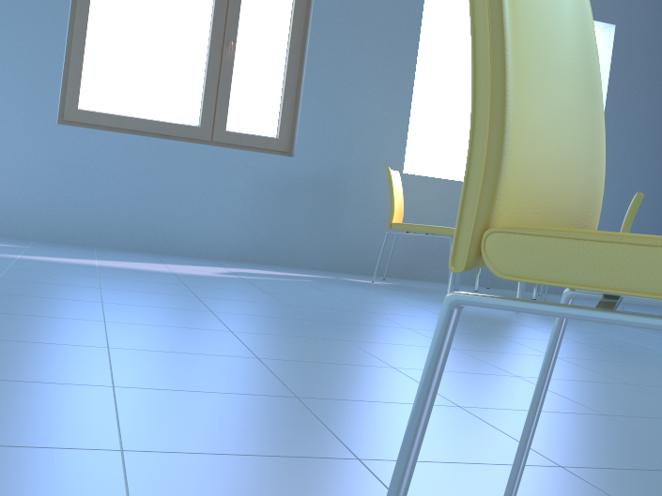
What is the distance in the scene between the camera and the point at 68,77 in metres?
5.02

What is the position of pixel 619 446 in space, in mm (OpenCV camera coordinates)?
(538, 371, 1565)

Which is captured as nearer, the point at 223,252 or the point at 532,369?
the point at 532,369

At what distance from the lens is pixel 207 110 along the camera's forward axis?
5.25m

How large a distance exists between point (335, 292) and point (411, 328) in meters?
1.11

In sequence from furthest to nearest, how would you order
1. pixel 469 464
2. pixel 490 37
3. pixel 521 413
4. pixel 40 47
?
pixel 40 47 → pixel 521 413 → pixel 469 464 → pixel 490 37

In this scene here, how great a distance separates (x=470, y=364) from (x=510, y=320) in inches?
56.9

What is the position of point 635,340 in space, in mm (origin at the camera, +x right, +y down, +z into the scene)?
(1270, 388, 3494)

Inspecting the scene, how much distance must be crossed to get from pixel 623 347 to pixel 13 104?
3642mm

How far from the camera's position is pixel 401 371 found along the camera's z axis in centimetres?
208

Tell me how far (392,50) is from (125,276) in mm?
2737

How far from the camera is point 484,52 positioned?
0.66m

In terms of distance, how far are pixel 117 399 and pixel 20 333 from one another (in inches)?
24.6

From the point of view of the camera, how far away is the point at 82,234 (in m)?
5.04

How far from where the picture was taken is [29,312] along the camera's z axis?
2.28 m

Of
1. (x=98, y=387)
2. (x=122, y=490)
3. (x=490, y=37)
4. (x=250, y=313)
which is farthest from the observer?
(x=250, y=313)

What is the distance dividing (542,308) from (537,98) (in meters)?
0.24

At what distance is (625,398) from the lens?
6.83ft

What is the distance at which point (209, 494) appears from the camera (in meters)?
1.04

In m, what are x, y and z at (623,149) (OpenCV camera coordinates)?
(2.12, -0.72, 6.06)

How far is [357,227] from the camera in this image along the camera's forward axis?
5531 mm

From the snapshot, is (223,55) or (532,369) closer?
(532,369)

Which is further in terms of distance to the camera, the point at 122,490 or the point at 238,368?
the point at 238,368
